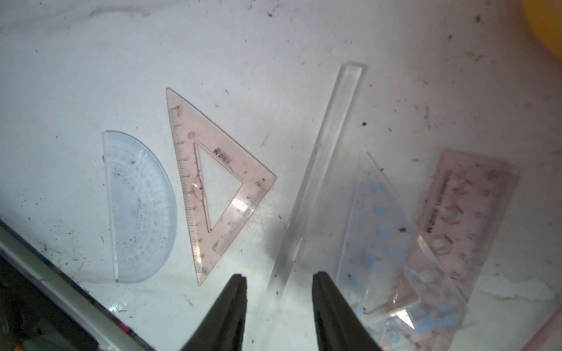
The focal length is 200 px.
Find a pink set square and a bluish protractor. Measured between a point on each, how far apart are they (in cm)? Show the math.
Pink set square: pixel (219, 145), depth: about 12.0 cm
Bluish protractor: pixel (136, 206), depth: about 14.0 cm
Offset across the image: about 7.5 cm
Depth offset = 14.0 - 12.0 = 2.0 cm
Distance = sqrt(offset across the image^2 + depth offset^2) = sqrt(7.5^2 + 2.0^2) = 7.8 cm
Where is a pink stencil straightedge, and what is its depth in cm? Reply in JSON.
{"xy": [465, 213], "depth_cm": 9.4}
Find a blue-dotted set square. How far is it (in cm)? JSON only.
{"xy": [376, 218], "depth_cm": 10.4}
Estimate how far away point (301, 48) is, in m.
0.104
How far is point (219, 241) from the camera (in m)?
0.127
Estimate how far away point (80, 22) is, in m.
0.135
